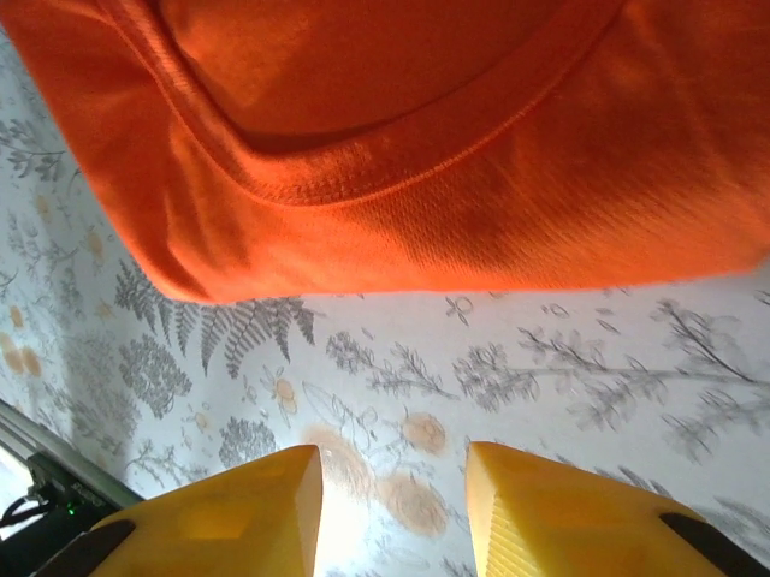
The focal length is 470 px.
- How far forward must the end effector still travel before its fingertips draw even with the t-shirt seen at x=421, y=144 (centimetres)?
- 3.9 centimetres forward.
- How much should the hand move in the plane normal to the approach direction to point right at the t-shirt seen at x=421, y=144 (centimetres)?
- 0.6 centimetres right, 5.6 centimetres up.
